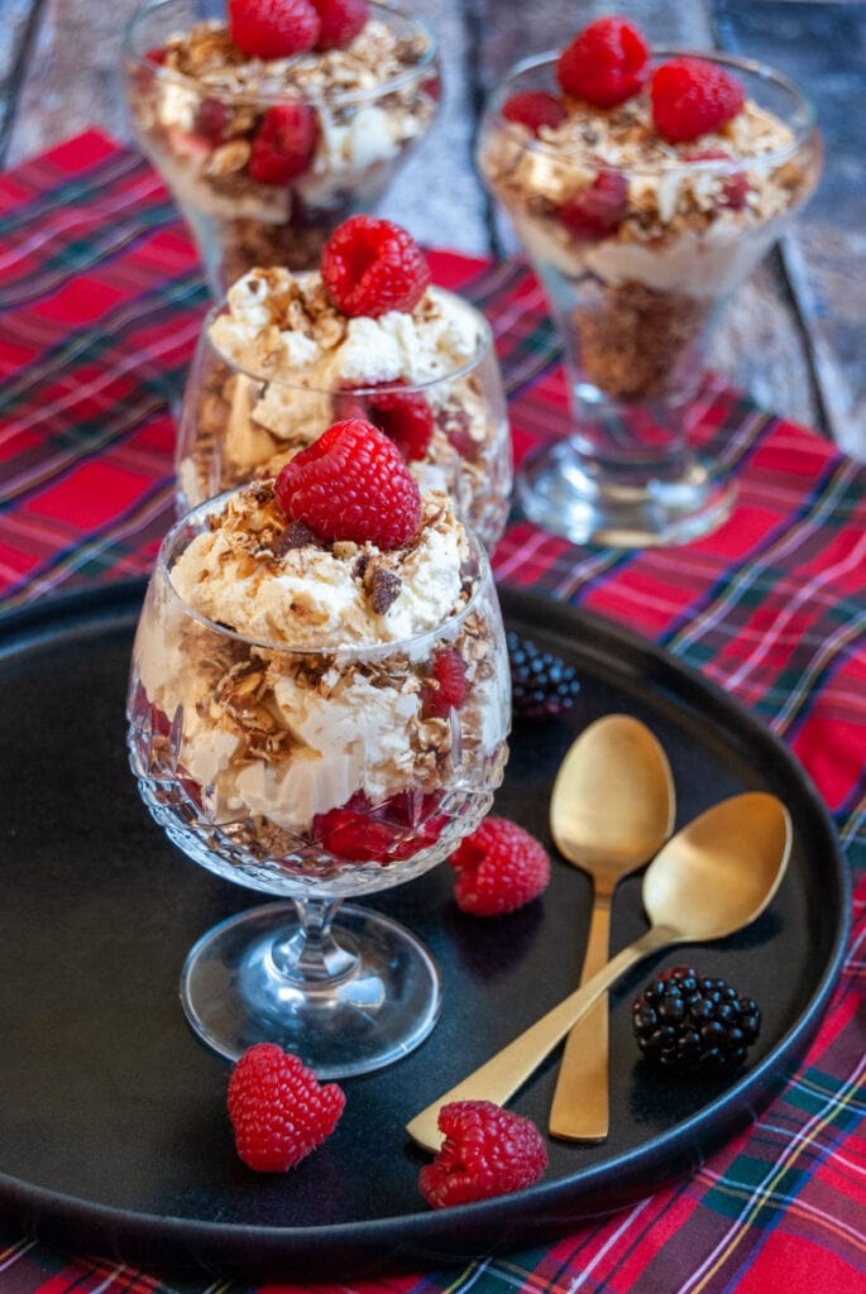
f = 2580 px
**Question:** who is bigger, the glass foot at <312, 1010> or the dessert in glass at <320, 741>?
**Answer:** The dessert in glass.

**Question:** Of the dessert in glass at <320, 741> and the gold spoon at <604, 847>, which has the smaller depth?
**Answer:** The dessert in glass.

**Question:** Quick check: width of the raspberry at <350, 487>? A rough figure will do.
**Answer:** 25 mm.

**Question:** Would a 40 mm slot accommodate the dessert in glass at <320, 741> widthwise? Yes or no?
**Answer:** No.

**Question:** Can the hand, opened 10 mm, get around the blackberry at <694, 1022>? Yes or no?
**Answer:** No.

